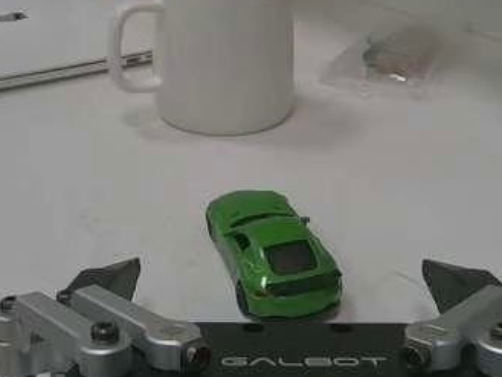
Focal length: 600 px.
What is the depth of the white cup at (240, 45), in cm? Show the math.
True span ≈ 8.5 cm
Edge pixels: (154, 45), (293, 45)
Span in pixels = 293 − 154 = 139 px
Depth = focal length × true span / span in pixels = 600 × 8.5 / 139 = 36.7 cm
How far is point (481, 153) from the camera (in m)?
0.358
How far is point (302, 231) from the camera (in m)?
0.239
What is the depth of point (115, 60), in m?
0.353
